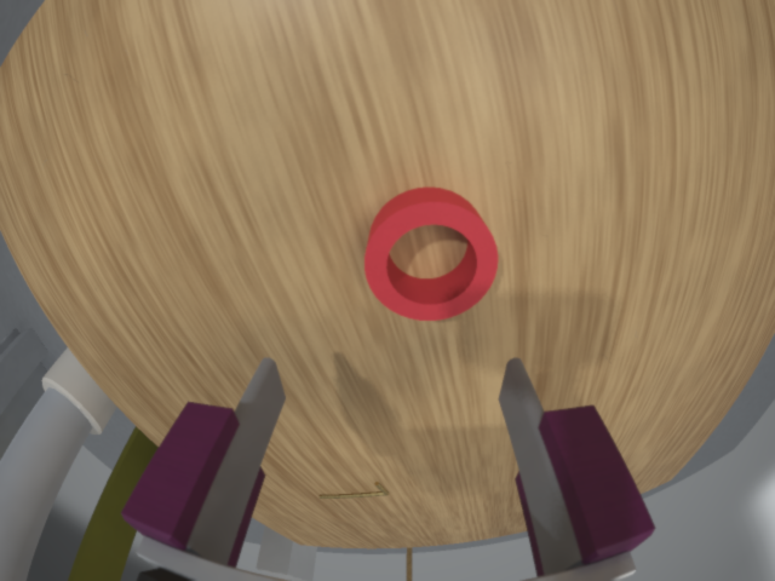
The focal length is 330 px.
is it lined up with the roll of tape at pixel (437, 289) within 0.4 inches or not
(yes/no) No
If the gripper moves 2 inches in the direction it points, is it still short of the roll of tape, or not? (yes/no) No
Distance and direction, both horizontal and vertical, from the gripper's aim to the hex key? Just 1 inch to the left and 8 inches down.
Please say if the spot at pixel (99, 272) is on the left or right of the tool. Left, I think.
